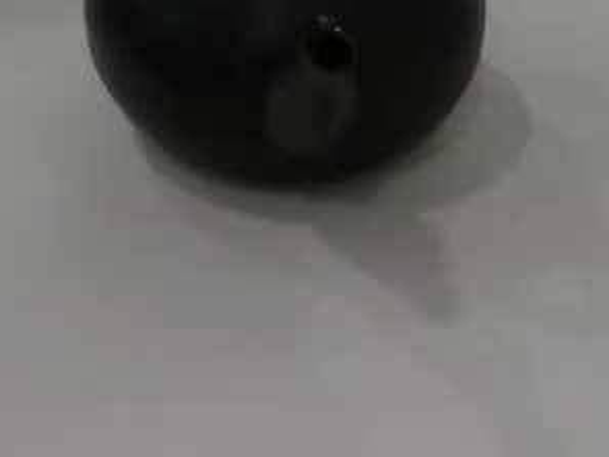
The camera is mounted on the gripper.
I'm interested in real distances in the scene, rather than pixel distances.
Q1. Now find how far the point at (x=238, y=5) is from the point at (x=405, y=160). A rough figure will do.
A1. Just about 0.09 metres.

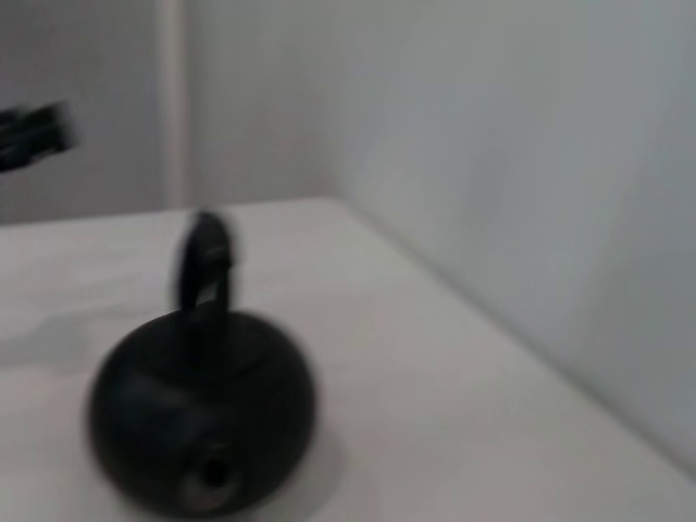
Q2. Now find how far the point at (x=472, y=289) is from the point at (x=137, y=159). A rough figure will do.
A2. Just about 0.82 metres.

